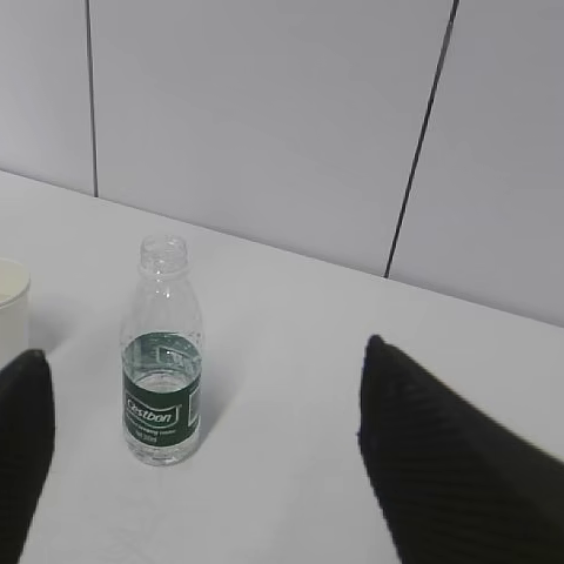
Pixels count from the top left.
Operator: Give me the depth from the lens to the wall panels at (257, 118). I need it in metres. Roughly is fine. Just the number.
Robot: 0.67
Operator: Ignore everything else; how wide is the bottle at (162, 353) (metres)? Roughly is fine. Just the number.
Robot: 0.06
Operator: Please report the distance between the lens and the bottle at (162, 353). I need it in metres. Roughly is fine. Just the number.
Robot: 0.39
